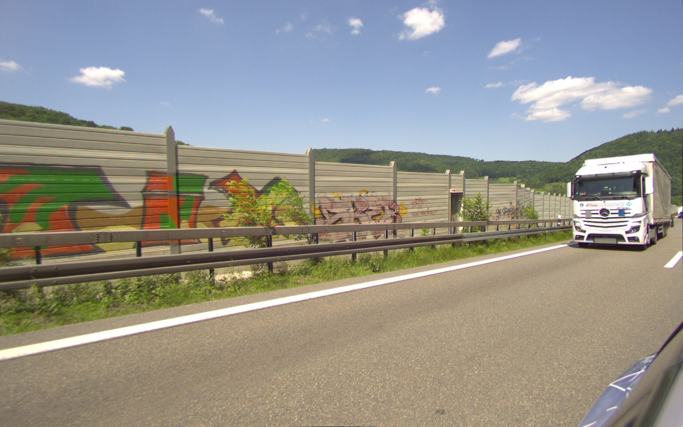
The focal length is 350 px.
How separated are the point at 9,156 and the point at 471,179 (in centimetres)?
1664

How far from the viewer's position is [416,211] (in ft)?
47.4

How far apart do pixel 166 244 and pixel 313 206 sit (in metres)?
4.28

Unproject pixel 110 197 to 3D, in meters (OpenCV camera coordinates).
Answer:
(-4.66, -0.24, 7.27)

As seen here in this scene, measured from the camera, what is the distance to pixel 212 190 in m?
8.67

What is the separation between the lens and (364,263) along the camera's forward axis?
30.9ft

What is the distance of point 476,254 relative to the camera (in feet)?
40.8

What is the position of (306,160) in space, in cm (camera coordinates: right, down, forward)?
(-91, -141, 1056)

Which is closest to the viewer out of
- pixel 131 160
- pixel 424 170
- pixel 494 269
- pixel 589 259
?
pixel 131 160

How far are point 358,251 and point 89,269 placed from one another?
19.1 ft

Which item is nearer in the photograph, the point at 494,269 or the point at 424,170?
the point at 494,269

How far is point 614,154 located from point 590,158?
108 cm

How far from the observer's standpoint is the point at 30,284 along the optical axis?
4.92m

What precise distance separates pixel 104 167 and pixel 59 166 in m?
0.73

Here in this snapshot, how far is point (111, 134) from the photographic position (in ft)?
23.8

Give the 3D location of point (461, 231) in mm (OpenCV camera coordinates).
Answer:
(5380, 917, 15282)

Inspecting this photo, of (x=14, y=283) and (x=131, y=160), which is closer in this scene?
(x=14, y=283)

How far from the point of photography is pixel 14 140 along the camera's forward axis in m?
6.29

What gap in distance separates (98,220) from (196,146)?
256cm

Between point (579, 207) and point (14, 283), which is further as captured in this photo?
point (579, 207)

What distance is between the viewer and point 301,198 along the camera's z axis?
9.56m

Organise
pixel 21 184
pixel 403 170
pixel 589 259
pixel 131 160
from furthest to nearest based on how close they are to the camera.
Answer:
pixel 403 170, pixel 589 259, pixel 131 160, pixel 21 184

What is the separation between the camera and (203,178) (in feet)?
28.0
